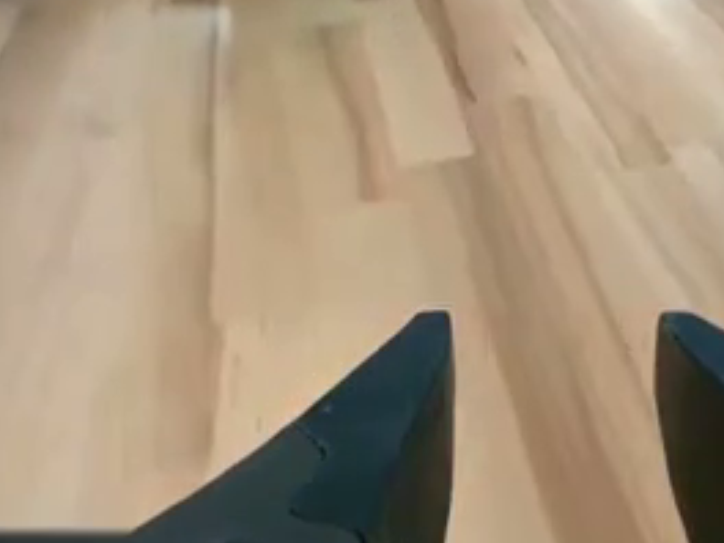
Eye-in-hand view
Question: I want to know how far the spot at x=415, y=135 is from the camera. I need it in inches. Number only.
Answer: 18.9

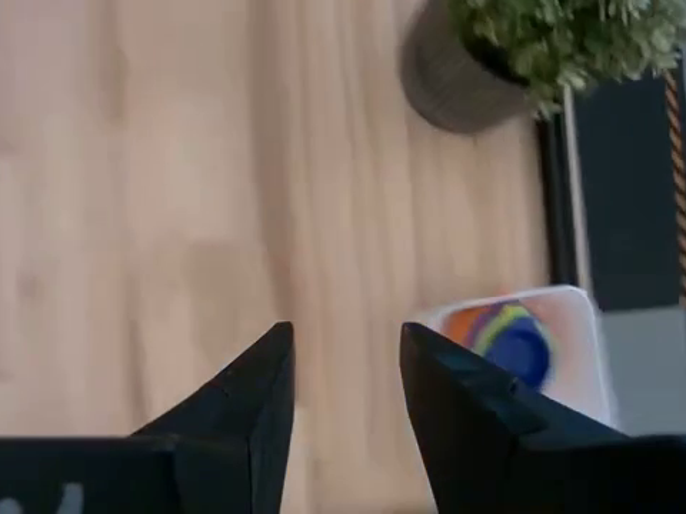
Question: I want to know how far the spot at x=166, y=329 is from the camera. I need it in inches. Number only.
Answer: 15.4

